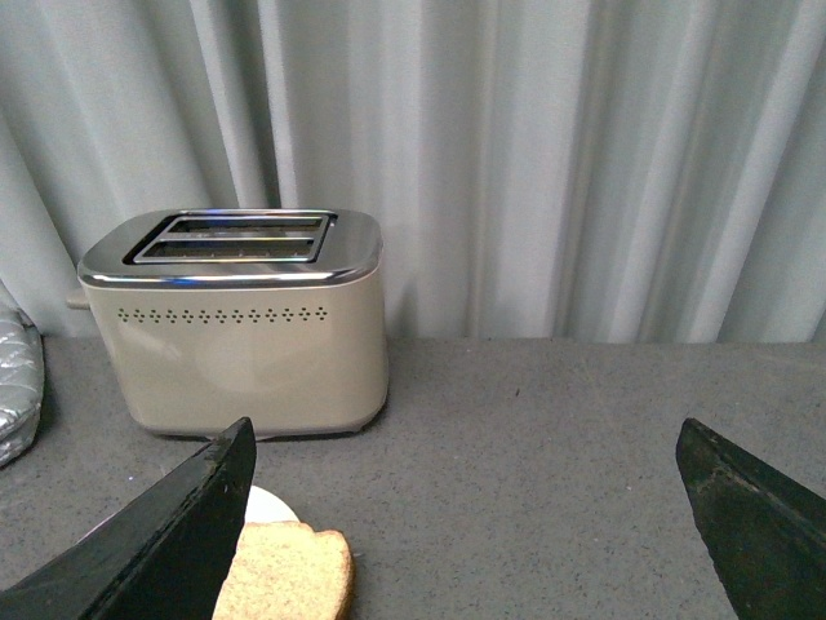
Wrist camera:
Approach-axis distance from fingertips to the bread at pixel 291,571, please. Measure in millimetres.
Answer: about 138 mm
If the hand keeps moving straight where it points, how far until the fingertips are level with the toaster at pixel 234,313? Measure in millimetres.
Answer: about 280 mm
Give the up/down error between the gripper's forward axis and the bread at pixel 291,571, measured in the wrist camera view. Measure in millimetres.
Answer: down by 255 mm
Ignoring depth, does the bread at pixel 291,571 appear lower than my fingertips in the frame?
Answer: yes
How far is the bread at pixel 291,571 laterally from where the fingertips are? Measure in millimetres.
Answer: left by 92 mm
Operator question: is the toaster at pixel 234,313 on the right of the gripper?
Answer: no
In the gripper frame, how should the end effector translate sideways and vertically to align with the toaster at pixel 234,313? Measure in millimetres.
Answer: left by 152 mm / down by 133 mm
